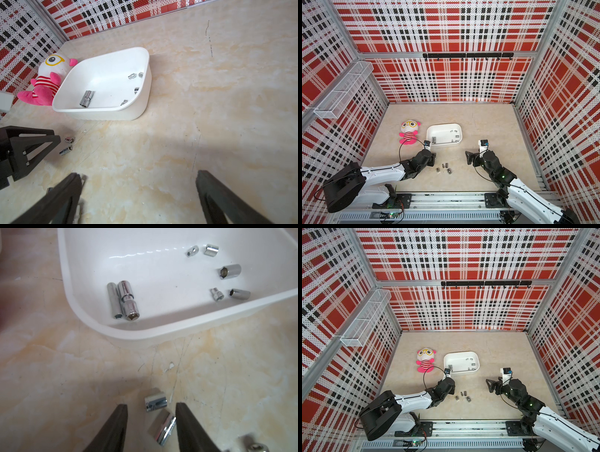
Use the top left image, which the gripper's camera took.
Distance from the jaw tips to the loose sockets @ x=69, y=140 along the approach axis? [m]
0.182 meters
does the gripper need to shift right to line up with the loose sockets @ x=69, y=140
Nope
